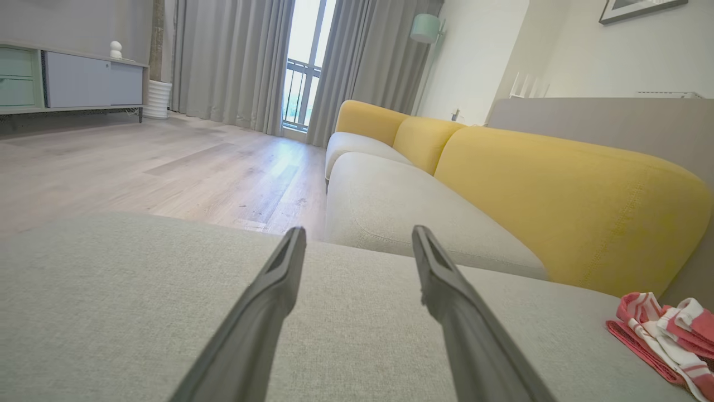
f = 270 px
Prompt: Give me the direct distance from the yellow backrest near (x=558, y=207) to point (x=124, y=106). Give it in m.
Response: Approx. 2.873 m.

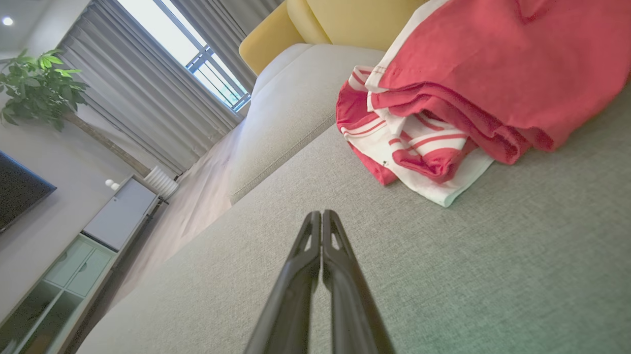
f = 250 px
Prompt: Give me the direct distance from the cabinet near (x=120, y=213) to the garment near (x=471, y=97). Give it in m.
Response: Approx. 2.883 m.

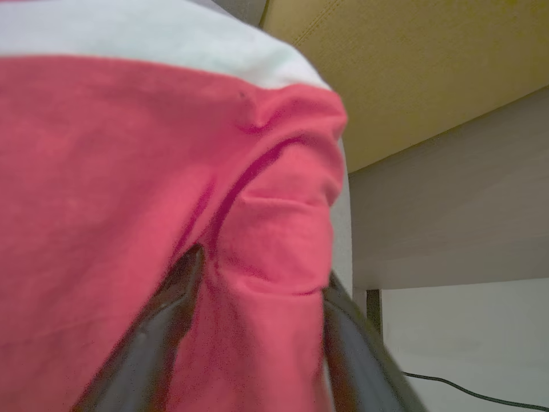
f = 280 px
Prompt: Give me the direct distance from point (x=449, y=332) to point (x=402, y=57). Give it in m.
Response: Approx. 0.582 m.

